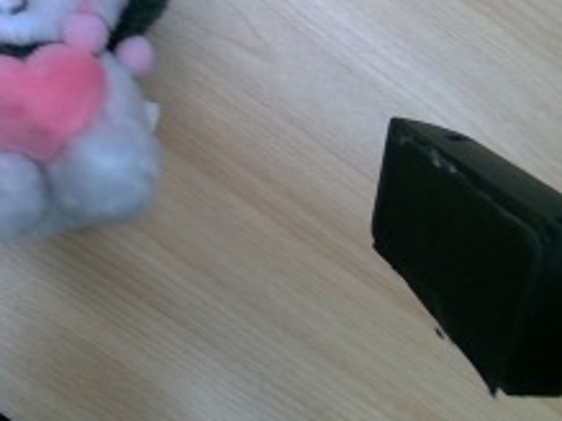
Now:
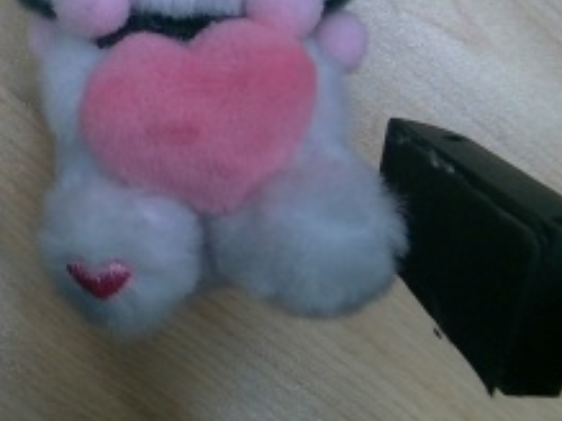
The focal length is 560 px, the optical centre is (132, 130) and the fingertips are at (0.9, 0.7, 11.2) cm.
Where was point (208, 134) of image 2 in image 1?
[31, 110]
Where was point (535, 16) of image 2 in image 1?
[306, 33]
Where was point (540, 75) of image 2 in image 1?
[311, 72]
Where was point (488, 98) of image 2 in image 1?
[278, 92]
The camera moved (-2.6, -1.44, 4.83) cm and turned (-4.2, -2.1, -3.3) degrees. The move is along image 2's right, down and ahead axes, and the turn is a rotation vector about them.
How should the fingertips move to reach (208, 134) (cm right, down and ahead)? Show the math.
Match in image 1: (31, 110)
Lens distortion: small
Without the rotation = (31, 110) rotated by (4.2, 2.1, 3.3) degrees = (54, 64)
Parallax in x = 54 − 208 = -154 px
Pixels from centre = 54 − 132 = -78 px
Depth = (focal length × move right − pixels from centre × move ahead) / parallax = (560 × (-2.6) − (-78) × 4.83) / (-154) = (-1456 − (-376.74)) / (-154) = -1079.26 / (-154) = 7.0 cm
Right of the camera = (x − centre x) × depth / focal length = (208 − 132) × 7.0 / 560 = 0.9 cm
Down from the camera = (y − centre y) × depth / focal length = (134 − 130) × 7.0 / 560 = 0.1 cm
Offset = (right, down, depth) − fingertips = (0.9, 0.1, 7.0) − (0.9, 0.7, 11.2) = (0.0, -0.6, -4.2) cm
If I closed now, would that point be between the fingertips? no
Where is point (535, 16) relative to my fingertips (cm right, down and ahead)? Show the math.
Match in image 1: (306, 33)
Lens distortion: small
Without the rotation = (306, 33) rotated by (4.2, 2.1, 3.3) degrees = (338, 0)
Parallax in x = 338 − 535 = -197 px
Pixels from centre = 338 − 132 = 206 px
Depth = (focal length × move right − pixels from centre × move ahead) / parallax = (560 × (-2.6) − 206 × 4.83) / (-197) = (-1456 − 994.98) / (-197) = -2450.98 / (-197) = 12.4 cm
Right of the camera = (x − centre x) × depth / focal length = (535 − 132) × 12.4 / 560 = 8.9 cm
Down from the camera = (y − centre y) × depth / focal length = (16 − 130) × 12.4 / 560 = -2.5 cm
Offset = (right, down, depth) − fingertips = (8.9, -2.5, 12.4) − (0.9, 0.7, 11.2) = (8.0, -3.2, 1.2) cm
If I closed now, would that point be between the fingertips? no
